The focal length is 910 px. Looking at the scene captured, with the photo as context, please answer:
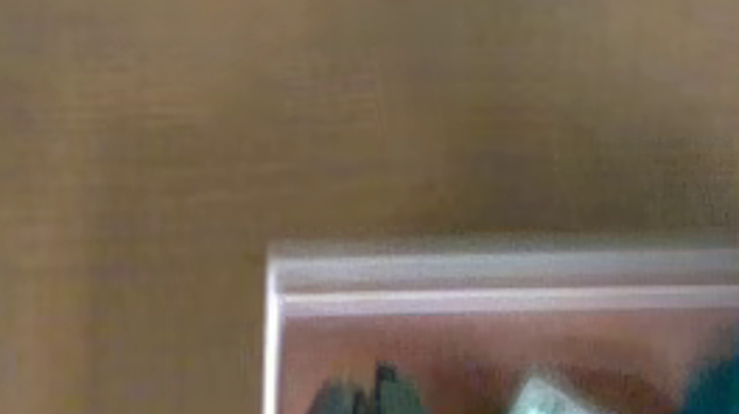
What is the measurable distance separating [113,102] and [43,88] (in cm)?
2.4

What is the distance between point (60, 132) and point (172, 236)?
0.053 meters

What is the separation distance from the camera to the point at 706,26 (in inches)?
12.81

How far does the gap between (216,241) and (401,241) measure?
5.8cm

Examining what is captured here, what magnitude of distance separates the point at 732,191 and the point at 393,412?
0.248 metres

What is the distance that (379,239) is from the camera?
0.953 feet

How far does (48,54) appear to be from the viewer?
1.013 ft

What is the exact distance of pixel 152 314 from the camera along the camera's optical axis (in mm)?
279

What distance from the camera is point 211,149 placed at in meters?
0.299

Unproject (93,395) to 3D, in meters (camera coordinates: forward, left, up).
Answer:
(0.270, 0.080, -0.054)

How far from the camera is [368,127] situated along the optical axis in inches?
12.00

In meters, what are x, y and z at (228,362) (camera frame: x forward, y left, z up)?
(0.275, 0.042, -0.045)

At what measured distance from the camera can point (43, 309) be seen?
0.278 metres

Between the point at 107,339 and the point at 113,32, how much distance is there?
107 millimetres

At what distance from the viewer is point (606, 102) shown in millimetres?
312

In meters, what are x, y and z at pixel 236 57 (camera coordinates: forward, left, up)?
(0.312, 0.046, 0.052)

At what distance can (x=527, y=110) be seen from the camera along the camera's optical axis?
309 mm

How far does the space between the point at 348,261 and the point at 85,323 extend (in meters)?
0.081
